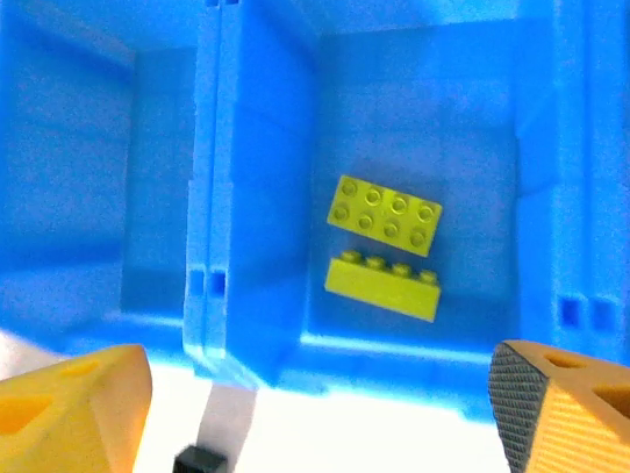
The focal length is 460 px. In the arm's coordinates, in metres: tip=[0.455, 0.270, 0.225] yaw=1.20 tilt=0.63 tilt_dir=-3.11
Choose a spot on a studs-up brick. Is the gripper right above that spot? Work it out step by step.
Studs-up brick: pixel (385, 215)
Spot straight below the gripper: (404, 290)
Offset right in the image ≈ -0.011 m
Offset up in the image ≈ 0.044 m
Image right, in the arm's axes = (cos(yaw), sin(yaw)) = (cos(1.20), sin(1.20)) = (0.362, 0.932)
Image up, in the arm's axes = (-sin(yaw), cos(yaw)) = (-0.932, 0.362)
Move = offset right × image right + offset up × image up = -0.011 × (0.362, 0.932) + 0.044 × (-0.932, 0.362) = (-0.045, 0.006) m
New position = tip + move = (0.455, 0.270) + (-0.045, 0.006) = (0.410, 0.276) m
Distance to move = √((-0.045)² + 0.006²) = 0.045 m
Lined up (within 0.02 m)? 0.045 ≥ 0.02, so no
